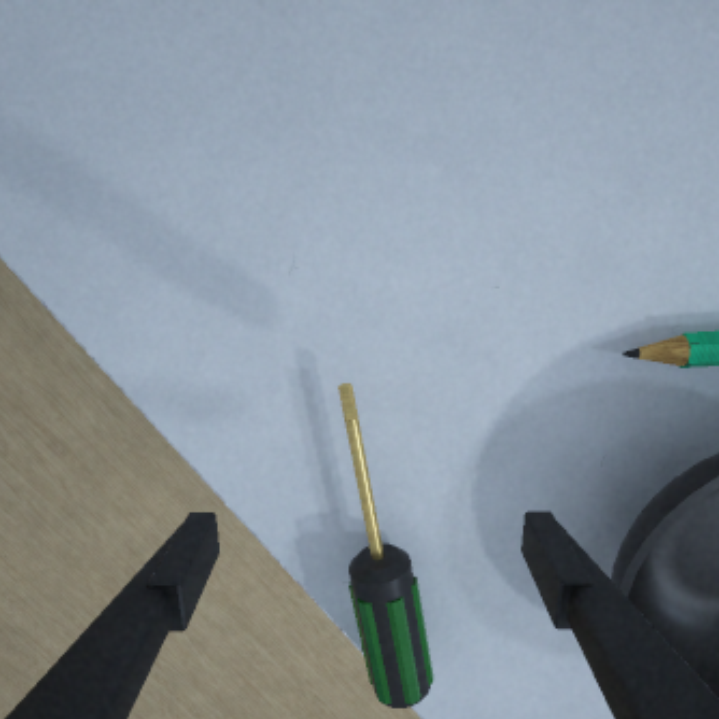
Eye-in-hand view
Can you tell me the distance from the gripper's fingers to the screwdriver?
A) 5.9 cm
B) 11.6 cm
A) 5.9 cm
From the jaws, how far left or right is the spot at [556, 104]?
A) right 4.7 cm
B) left 4.7 cm
A) right 4.7 cm
Please report the up or down distance, in the wrist camera image, between the gripper's pointing line and the spot at [526, 237].
A) up 5.8 cm
B) down 5.8 cm
A) up 5.8 cm
